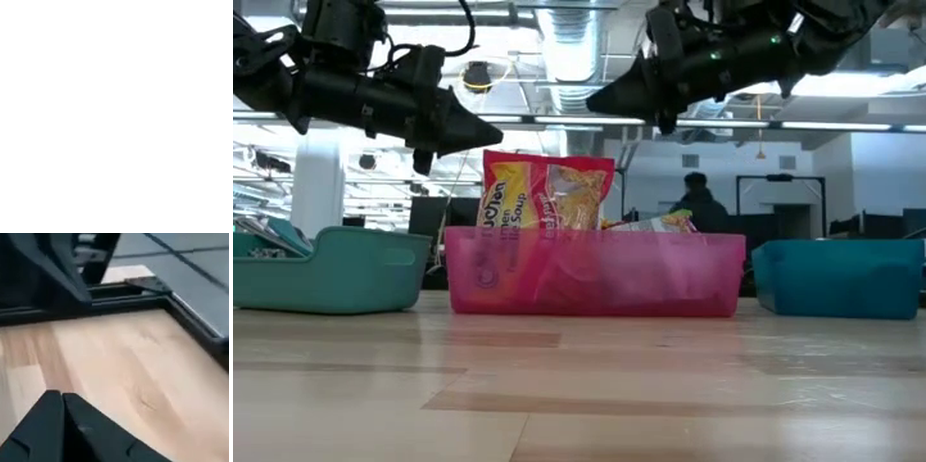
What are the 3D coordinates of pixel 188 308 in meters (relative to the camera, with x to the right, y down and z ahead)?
(0.108, -0.060, 0.619)

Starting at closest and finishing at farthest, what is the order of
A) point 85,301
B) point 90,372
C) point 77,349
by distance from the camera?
1. point 85,301
2. point 90,372
3. point 77,349

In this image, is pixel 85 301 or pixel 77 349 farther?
pixel 77 349

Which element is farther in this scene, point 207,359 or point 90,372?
point 207,359

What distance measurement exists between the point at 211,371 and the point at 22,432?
462 mm

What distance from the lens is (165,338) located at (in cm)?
57.2

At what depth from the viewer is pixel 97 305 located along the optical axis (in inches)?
23.94

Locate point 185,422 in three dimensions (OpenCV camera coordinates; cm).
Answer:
(7.3, 8.0, 43.2)

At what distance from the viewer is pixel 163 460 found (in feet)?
0.228

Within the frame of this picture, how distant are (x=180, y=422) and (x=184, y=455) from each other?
0.046 metres

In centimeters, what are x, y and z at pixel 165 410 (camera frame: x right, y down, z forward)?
(5.3, 7.1, 44.4)

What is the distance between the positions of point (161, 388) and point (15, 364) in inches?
7.26

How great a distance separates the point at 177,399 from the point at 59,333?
0.637ft

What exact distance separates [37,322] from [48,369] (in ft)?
0.395

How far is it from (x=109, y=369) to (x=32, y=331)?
5.39 inches

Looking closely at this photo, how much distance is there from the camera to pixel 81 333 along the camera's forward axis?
0.559 meters

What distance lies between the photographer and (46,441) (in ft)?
0.236

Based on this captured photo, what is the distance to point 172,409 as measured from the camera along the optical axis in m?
0.445

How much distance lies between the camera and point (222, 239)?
3872 mm

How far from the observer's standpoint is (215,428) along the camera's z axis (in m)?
0.430

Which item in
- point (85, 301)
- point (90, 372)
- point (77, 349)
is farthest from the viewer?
point (77, 349)

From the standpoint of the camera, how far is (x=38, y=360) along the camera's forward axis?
0.495 meters
